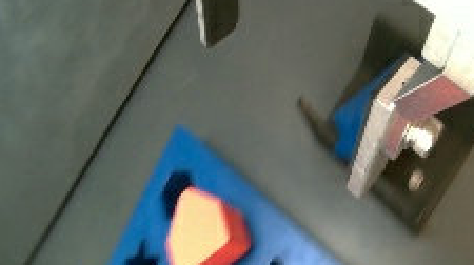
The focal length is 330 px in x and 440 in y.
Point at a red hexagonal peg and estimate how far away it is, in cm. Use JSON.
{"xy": [207, 236], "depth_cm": 26.1}
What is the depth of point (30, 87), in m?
0.430
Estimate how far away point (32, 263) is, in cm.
47.4
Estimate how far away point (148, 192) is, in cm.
35.8
